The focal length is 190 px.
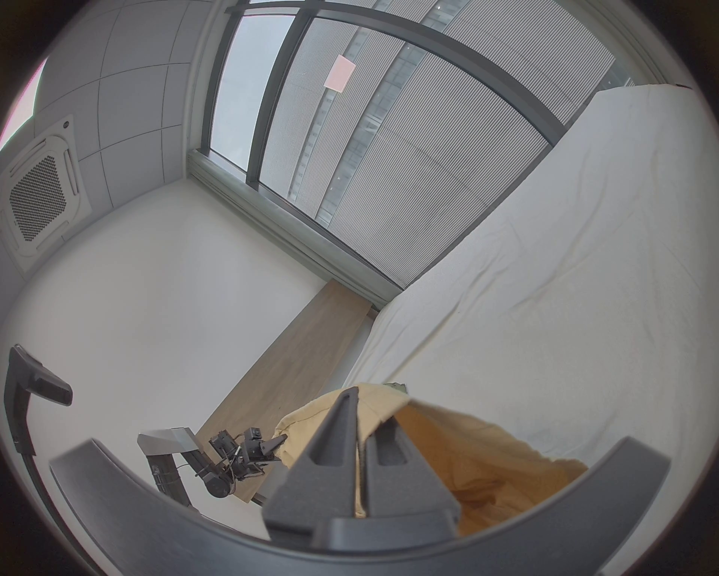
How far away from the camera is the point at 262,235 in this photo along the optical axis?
1.565 m

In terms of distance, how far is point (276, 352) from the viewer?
1048 millimetres

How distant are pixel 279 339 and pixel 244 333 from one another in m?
0.230

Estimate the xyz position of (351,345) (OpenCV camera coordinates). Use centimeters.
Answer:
(-5.0, 39.7, 134.1)

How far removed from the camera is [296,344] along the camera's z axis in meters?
1.128

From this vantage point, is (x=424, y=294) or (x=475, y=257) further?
(x=424, y=294)

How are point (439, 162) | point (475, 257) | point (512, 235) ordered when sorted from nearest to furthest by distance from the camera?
point (512, 235)
point (475, 257)
point (439, 162)

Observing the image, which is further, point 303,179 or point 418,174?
point 303,179

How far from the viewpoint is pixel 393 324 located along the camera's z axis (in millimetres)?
1052

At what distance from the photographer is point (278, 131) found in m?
1.150

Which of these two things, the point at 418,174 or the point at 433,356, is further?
the point at 418,174

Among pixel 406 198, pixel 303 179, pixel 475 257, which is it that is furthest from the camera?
pixel 303 179

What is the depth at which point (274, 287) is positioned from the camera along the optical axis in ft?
4.490

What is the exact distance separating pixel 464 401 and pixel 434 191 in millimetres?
1088

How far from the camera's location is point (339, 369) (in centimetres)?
117.8

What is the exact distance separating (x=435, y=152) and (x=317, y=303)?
47.82 inches

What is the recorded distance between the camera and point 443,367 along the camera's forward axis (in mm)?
464

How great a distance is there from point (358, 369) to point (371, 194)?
3.566 feet

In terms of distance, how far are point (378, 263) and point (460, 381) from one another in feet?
3.875

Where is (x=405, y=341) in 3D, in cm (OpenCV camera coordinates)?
(19.2, 21.4, 77.2)

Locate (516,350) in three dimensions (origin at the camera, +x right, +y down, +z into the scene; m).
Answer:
(0.298, 0.115, 0.294)

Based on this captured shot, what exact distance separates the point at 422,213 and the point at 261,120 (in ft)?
4.524

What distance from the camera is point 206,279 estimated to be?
1.131m
